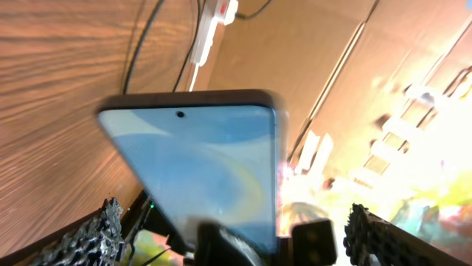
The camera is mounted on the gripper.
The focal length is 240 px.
gripper approach distance the phone at (195,140) (meters): 0.018
lateral and vertical TCP move to the phone at (195,140) (meters; use signs: + is left and down): (0.016, -0.025)
